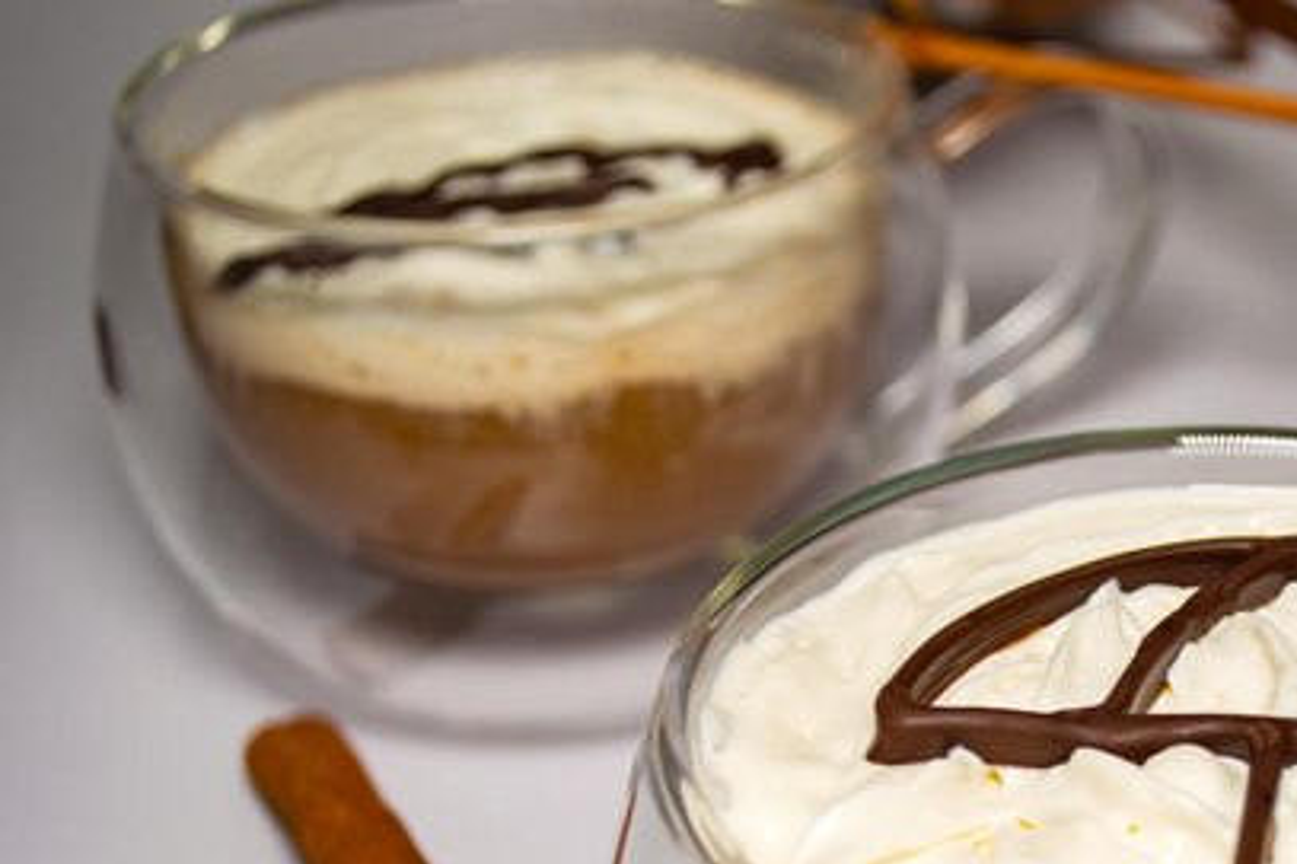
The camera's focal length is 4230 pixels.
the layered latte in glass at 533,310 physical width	8 centimeters
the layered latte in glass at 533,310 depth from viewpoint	46 centimeters
